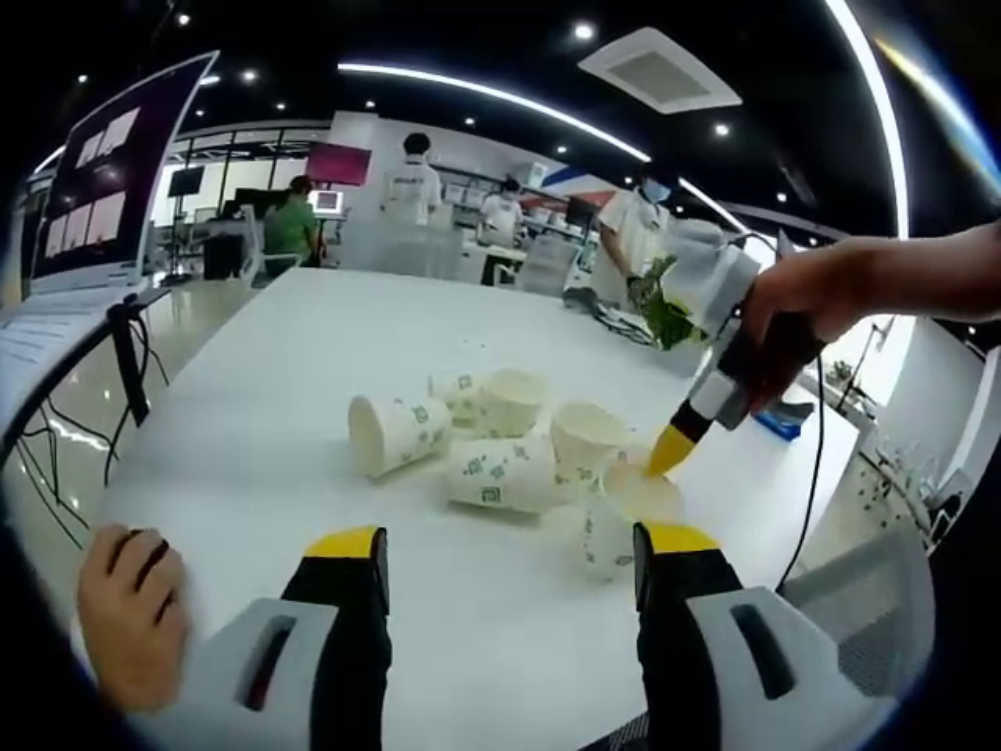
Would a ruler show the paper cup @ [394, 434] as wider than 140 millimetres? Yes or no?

no

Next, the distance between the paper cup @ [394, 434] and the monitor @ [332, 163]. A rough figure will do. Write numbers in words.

two thousand five hundred forty-eight millimetres

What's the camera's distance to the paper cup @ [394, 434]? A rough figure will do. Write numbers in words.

two hundred seventy millimetres

